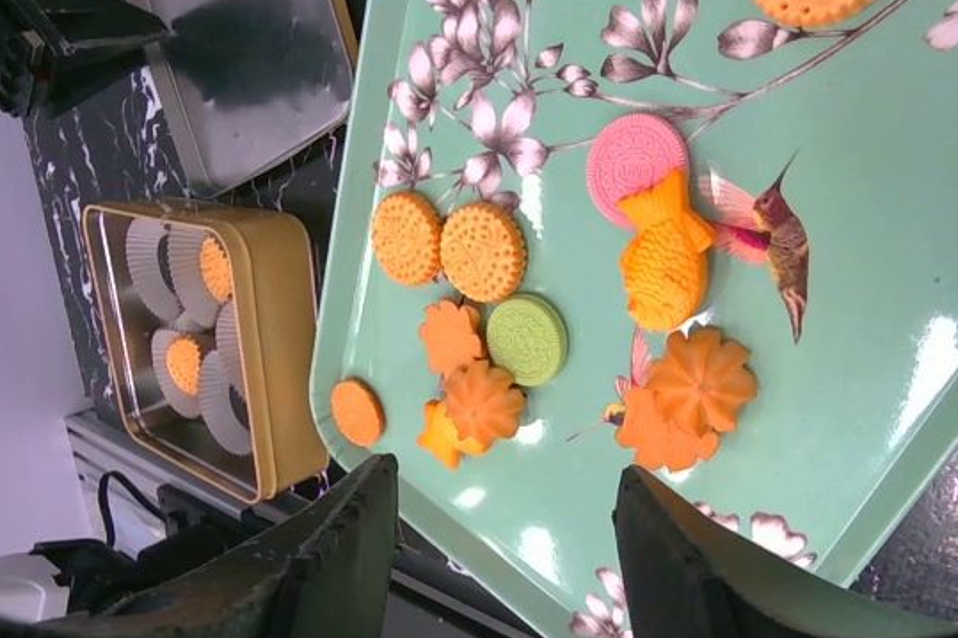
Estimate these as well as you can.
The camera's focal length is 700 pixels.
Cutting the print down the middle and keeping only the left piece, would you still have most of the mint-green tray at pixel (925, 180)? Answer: No.
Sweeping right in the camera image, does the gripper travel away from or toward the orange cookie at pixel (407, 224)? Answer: Away from.
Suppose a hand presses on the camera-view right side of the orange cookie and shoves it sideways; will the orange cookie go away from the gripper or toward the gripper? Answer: Away from the gripper.
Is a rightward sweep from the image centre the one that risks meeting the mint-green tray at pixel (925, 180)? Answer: Yes.
